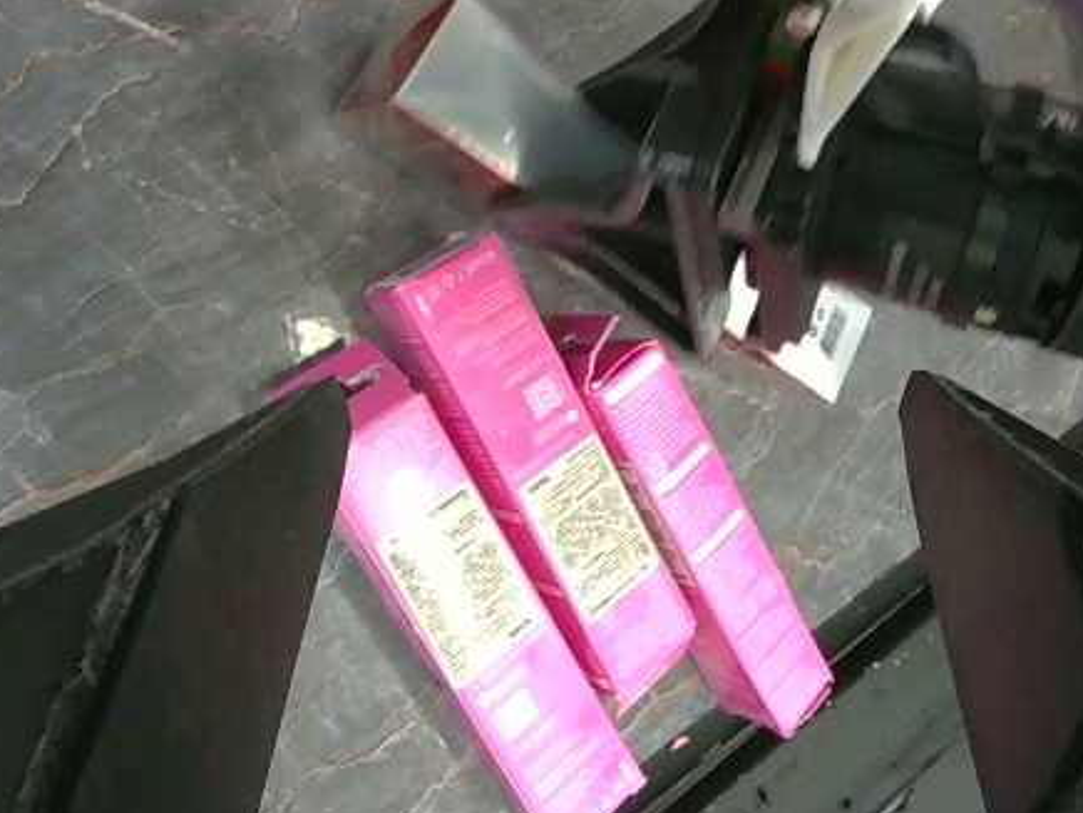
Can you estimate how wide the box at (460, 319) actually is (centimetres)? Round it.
4 centimetres.

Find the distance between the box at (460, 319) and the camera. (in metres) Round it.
0.30 metres.

